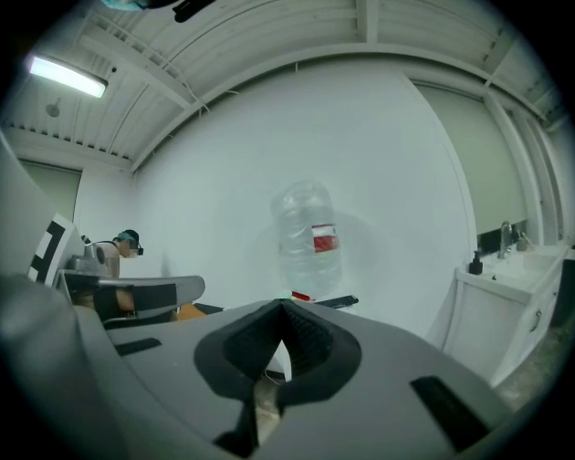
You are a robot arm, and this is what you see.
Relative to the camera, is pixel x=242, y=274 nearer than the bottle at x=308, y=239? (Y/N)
N
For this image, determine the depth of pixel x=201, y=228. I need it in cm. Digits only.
104.3
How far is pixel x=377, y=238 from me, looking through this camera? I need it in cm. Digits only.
66.6
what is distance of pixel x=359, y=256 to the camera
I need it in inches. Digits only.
27.1
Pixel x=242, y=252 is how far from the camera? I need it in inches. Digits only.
35.7
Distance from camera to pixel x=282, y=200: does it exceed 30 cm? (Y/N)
Y
